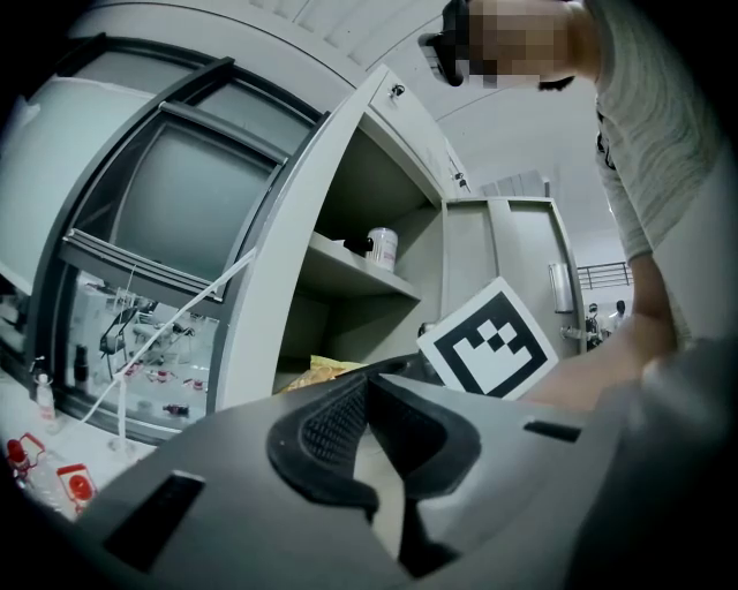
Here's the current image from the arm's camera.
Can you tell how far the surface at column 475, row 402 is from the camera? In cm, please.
6.4 cm
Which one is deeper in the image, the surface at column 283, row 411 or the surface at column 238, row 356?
the surface at column 238, row 356
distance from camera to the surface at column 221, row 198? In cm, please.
66.1 cm
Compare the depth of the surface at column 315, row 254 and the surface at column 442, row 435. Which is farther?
the surface at column 315, row 254
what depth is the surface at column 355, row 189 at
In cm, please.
39.3 cm
